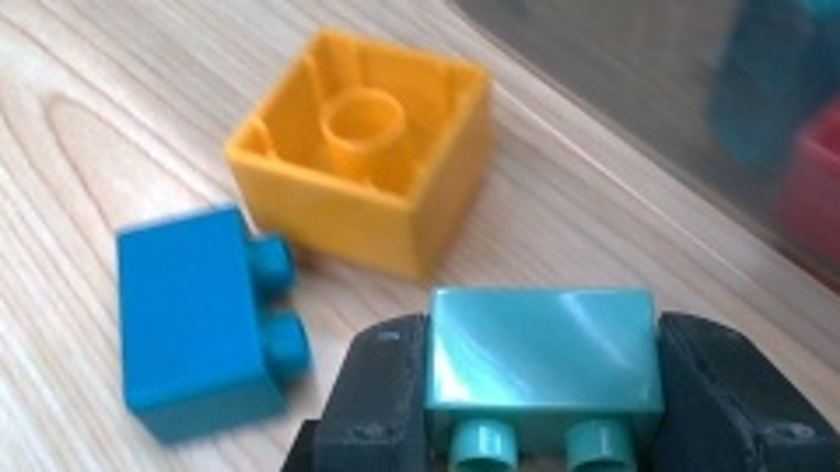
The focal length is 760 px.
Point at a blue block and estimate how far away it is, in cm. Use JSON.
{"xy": [211, 351], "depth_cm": 10.5}
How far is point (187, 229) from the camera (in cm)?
11.6
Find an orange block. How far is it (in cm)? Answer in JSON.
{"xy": [362, 148], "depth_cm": 11.6}
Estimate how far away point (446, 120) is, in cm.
12.5
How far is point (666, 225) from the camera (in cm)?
13.2
